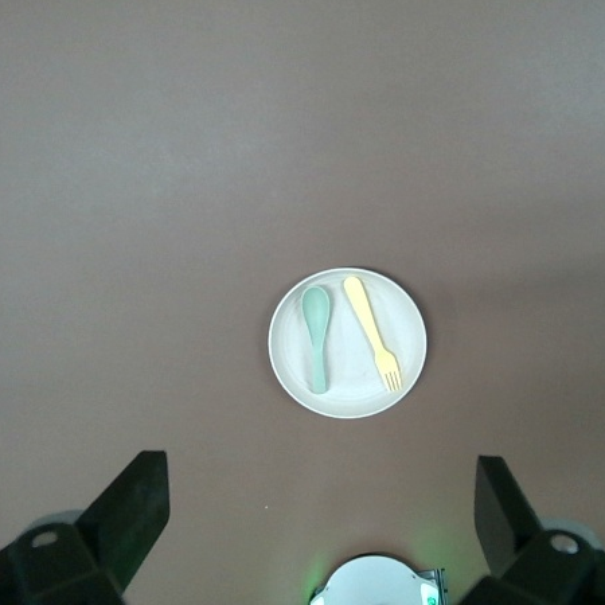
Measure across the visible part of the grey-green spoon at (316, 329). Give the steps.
True span ~ 14.1 cm
Opposite edges: (316, 287), (316, 393)
Span in pixels = 393 - 287 = 106 px
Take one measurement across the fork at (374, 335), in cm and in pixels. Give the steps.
True span ~ 16.2 cm
Opposite edges: (349, 277), (398, 390)
Span in pixels = sqrt((398 - 349)**2 + (390 - 277)**2) = 123 px
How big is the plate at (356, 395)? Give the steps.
True span ~ 20.1 cm
Opposite edges: (268, 342), (425, 342)
Span in pixels = 425 - 268 = 157 px
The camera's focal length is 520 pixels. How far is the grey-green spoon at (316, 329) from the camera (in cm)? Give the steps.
Distance from the camera = focal length * true span / span in pixels = 520 * 14.1 / 106 = 69.2 cm
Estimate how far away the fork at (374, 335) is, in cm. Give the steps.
Distance from the camera = focal length * true span / span in pixels = 520 * 16.2 / 123 = 68.5 cm
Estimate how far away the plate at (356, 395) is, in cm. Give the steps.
Distance from the camera = focal length * true span / span in pixels = 520 * 20.1 / 157 = 66.6 cm
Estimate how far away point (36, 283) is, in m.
0.657
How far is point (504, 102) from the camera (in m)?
0.616
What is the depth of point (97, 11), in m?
0.592
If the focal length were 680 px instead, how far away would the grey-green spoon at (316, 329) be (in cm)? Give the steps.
Distance from the camera = focal length * true span / span in pixels = 680 * 14.1 / 106 = 90.5 cm
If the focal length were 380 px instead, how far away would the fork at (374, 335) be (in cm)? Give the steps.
Distance from the camera = focal length * true span / span in pixels = 380 * 16.2 / 123 = 50.0 cm
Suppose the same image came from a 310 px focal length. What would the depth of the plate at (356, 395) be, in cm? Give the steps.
Distance from the camera = focal length * true span / span in pixels = 310 * 20.1 / 157 = 39.7 cm
